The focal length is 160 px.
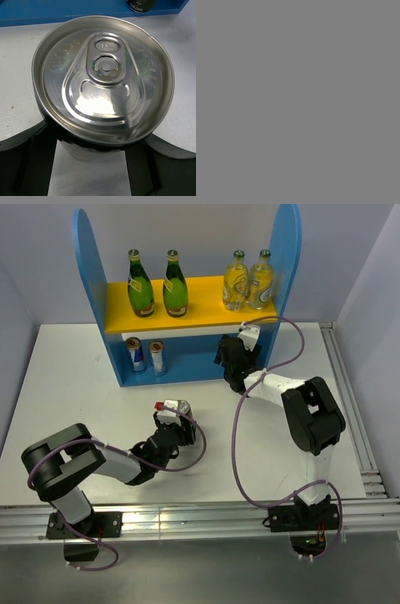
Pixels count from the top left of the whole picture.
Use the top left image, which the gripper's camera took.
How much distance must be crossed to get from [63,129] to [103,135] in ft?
0.062

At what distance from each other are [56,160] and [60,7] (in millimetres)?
235

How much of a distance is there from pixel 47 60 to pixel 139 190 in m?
0.091

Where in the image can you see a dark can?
(142,5)

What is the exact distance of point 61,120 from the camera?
7.5cm

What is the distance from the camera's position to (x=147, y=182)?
0.077 meters

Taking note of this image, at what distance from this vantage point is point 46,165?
0.356 feet

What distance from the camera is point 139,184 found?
91mm

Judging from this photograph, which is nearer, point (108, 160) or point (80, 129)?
point (80, 129)

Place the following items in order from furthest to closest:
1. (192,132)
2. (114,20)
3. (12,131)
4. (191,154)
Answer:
(192,132), (12,131), (114,20), (191,154)

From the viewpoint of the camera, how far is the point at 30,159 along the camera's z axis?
84 mm

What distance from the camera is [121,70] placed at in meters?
0.083

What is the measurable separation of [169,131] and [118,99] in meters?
0.181

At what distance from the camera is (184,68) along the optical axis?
28.7 cm

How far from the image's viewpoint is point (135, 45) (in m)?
0.101

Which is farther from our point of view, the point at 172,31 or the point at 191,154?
the point at 172,31

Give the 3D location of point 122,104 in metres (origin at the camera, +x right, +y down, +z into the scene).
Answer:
(0.012, 0.003, 0.078)

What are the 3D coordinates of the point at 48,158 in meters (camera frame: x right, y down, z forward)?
(-0.035, 0.044, 0.114)
